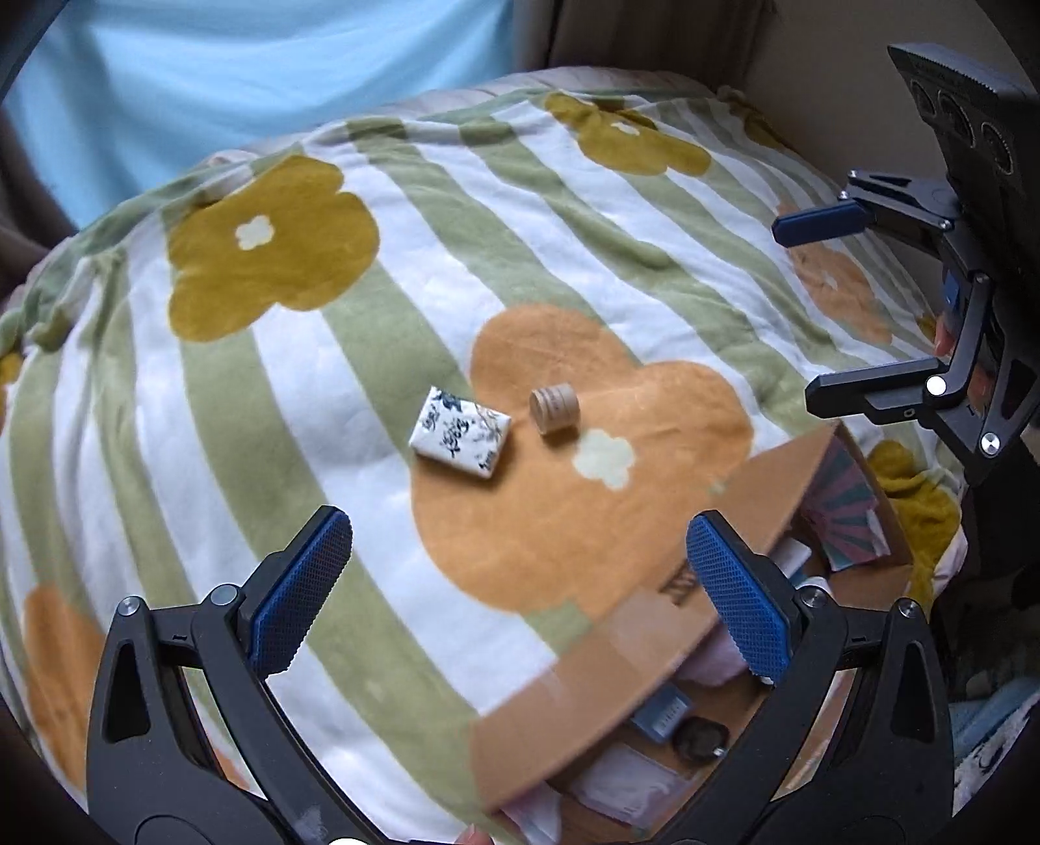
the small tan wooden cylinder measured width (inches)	1.5
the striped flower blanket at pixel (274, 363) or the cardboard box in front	cardboard box
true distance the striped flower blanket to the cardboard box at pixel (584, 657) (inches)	12.4
